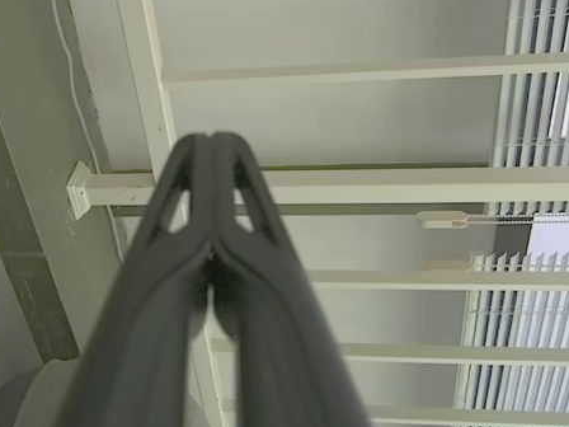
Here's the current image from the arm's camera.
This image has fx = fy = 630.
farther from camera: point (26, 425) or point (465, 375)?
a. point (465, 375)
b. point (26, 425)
a
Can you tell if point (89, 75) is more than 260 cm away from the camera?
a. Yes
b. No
b
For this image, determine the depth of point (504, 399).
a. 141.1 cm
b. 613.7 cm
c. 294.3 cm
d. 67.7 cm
a
